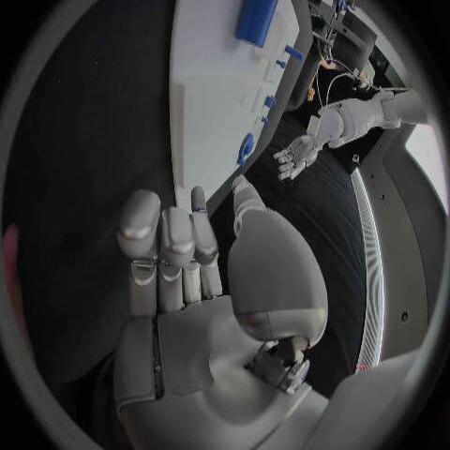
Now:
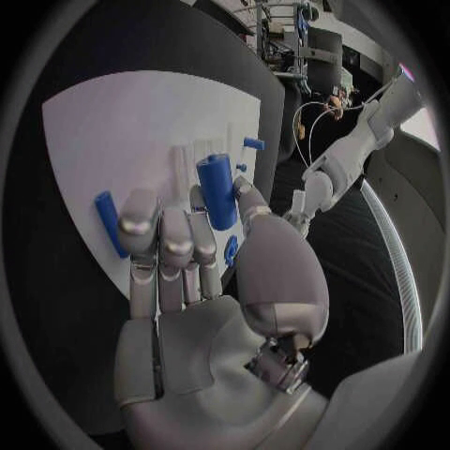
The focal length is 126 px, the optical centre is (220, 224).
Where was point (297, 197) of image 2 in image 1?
[314, 122]
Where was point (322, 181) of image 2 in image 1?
[336, 118]
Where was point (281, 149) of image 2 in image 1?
[291, 99]
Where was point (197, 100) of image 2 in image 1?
out of view
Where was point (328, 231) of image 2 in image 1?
[315, 192]
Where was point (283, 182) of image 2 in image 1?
[281, 133]
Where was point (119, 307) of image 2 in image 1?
[156, 101]
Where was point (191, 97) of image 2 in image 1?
out of view
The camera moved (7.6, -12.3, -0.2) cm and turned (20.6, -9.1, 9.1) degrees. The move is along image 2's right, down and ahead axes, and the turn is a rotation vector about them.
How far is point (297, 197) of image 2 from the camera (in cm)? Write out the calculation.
Match in image 1: (314, 122)
Lens distortion: too large to triangulate
Depth ≈ 29.4 cm
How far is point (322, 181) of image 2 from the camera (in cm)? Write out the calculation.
Match in image 1: (336, 118)
Lens distortion: too large to triangulate
Depth ≈ 25.0 cm
